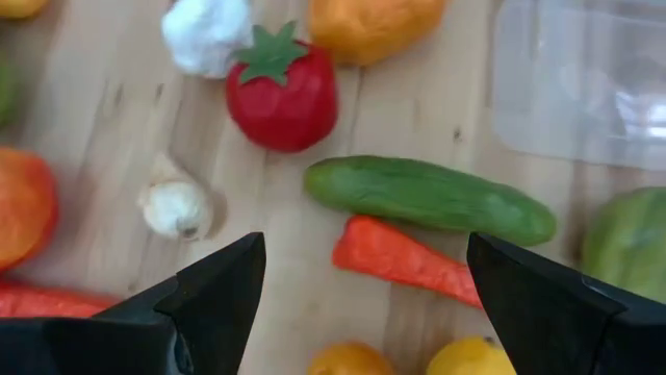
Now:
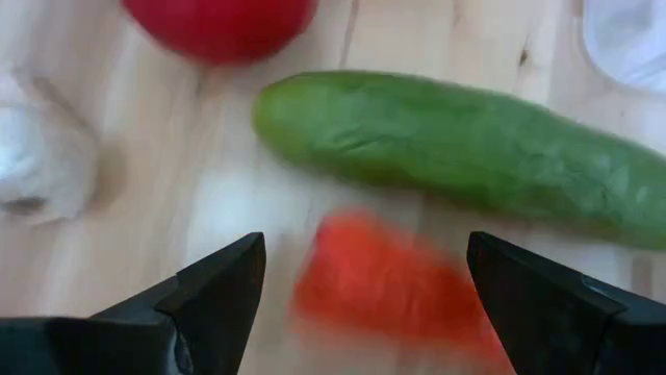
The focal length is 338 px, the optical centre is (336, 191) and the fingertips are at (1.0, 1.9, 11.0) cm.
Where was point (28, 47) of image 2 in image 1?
[169, 138]
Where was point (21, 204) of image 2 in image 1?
[188, 231]
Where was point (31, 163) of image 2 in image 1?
[196, 209]
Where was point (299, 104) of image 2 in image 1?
[330, 177]
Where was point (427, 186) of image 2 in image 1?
[399, 217]
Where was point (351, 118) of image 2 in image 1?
[358, 183]
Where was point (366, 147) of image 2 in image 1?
[367, 198]
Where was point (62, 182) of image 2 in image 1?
[204, 219]
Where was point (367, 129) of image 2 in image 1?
[367, 189]
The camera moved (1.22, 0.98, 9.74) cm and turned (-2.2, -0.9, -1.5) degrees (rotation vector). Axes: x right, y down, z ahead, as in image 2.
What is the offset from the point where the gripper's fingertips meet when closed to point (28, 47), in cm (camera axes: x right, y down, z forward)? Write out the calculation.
Same point in image 1: (169, 138)
Lens distortion: small
Corrected for the turn = (169, 138) rotated by (2.2, 0.9, 1.5) degrees = (176, 121)
Disparity in x = 176 − 28 = 148 px
Pixels from centre = 176 − 336 = -160 px
Depth = (focal length × move right − pixels from centre × move ahead) / disparity = (338 × 1.22 − (-160) × 9.74) / 148 = (412.36 − (-1558.4)) / 148 = 1970.76 / 148 = 13.3 cm
Right of the camera = (x − centre x) × depth / focal length = (28 − 336) × 13.3 / 338 = -12.1 cm
Down from the camera = (y − centre y) × depth / focal length = (47 − 191) × 13.3 / 338 = -5.7 cm
From the fingertips = (right, down, depth) − fingertips = (-12.1, -5.7, 13.3) − (1.0, 1.9, 11.0) = (-13.1, -7.6, 2.3) cm
Between the fingers? no
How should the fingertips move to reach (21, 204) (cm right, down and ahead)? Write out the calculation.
Same point in image 1: (188, 231)
Lens distortion: small
Corrected for the turn = (188, 231) rotated by (2.2, 0.9, 1.5) degrees = (194, 214)
Disparity in x = 194 − 21 = 173 px
Pixels from centre = 194 − 336 = -142 px
Depth = (focal length × move right − pixels from centre × move ahead) / disparity = (338 × 1.22 − (-142) × 9.74) / 173 = (412.36 − (-1383.08)) / 173 = 1795.44 / 173 = 10.4 cm
Right of the camera = (x − centre x) × depth / focal length = (21 − 336) × 10.4 / 338 = -9.7 cm
Down from the camera = (y − centre y) × depth / focal length = (204 − 191) × 10.4 / 338 = 0.4 cm
From the fingertips = (right, down, depth) − fingertips = (-9.7, 0.4, 10.4) − (1.0, 1.9, 11.0) = (-10.7, -1.5, -0.6) cm
Between the fingers? no
